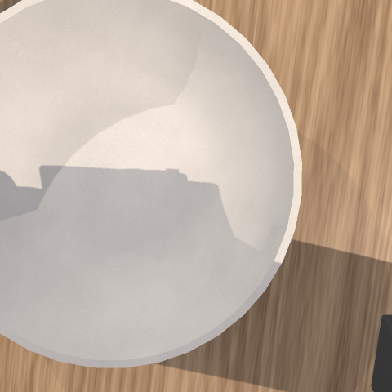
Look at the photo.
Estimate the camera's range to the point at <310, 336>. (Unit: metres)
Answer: ~0.211 metres
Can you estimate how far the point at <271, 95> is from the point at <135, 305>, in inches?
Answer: ~4.0 inches
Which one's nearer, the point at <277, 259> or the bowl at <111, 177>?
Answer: the point at <277, 259>
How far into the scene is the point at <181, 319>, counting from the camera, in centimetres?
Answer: ~18.8 centimetres
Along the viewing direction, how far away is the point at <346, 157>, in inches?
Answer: ~8.1 inches
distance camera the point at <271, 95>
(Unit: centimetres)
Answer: ~17.5 centimetres
